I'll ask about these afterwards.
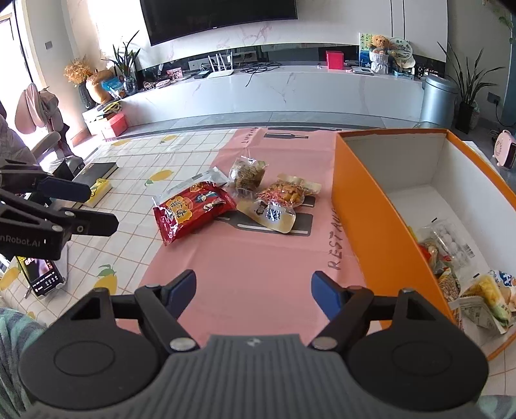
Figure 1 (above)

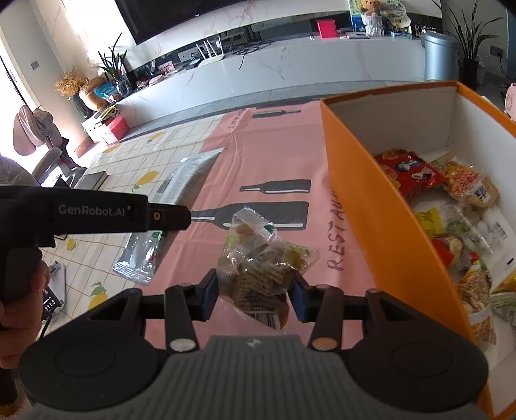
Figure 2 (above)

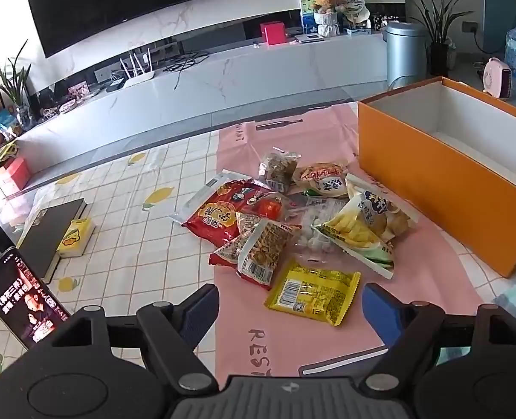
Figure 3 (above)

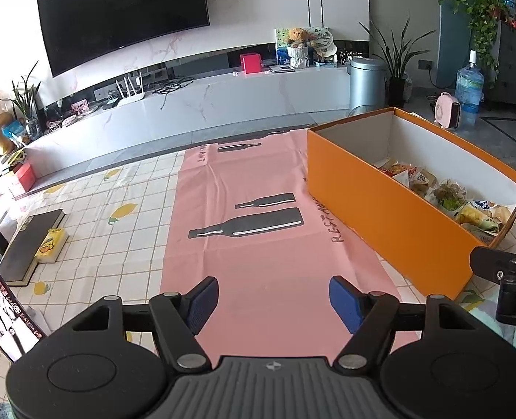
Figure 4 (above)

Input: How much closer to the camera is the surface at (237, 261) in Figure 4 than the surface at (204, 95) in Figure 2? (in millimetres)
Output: 1283
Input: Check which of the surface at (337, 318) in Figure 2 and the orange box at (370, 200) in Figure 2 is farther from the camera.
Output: orange box at (370, 200) in Figure 2
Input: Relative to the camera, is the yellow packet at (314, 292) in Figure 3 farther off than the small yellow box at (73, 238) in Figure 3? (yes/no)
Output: No.
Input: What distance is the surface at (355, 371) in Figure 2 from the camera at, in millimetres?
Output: 44
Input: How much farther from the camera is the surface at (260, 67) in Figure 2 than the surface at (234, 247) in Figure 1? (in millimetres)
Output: 1083
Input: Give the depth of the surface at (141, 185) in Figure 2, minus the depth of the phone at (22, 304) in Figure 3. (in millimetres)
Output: 173
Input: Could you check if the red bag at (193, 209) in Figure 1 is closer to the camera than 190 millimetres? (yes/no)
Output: No.
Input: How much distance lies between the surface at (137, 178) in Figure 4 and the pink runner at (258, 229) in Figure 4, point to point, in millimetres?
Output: 334
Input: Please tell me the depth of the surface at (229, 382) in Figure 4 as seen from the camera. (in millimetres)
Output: 52
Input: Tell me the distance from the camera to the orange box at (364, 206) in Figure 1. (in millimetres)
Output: 240
